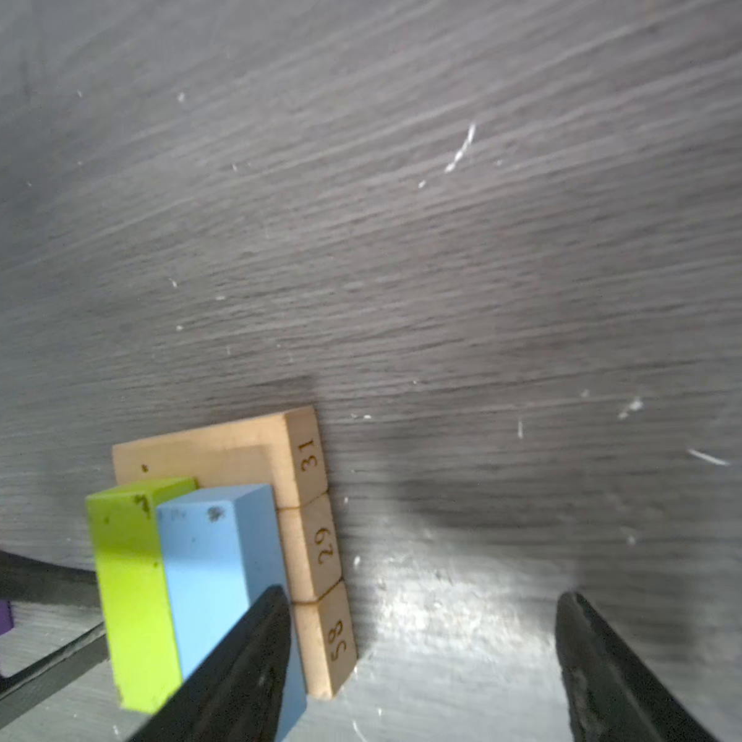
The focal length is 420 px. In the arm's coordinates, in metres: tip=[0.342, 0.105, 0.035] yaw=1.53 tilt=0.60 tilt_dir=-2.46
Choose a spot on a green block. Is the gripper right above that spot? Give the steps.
Green block: at (123, 532)
Spot straight below the gripper: (458, 560)
Error right in the picture ≈ -0.091 m
Error up in the picture ≈ 0.006 m
Picture right, in the arm's axes = (cos(yaw), sin(yaw)) = (cos(1.53), sin(1.53)) = (0.041, 0.999)
Picture up, in the arm's axes = (-sin(yaw), cos(yaw)) = (-0.999, 0.041)
Move = error right × picture right + error up × picture up = -0.091 × (0.041, 0.999) + 0.006 × (-0.999, 0.041) = (-0.010, -0.091) m
Goal = tip + move = (0.342, 0.105) + (-0.010, -0.091) = (0.332, 0.014) m
Length of the move = √((-0.010)² + (-0.091)²) = 0.092 m
Lined up (within 0.02 m)? 0.092 ≥ 0.02, so no
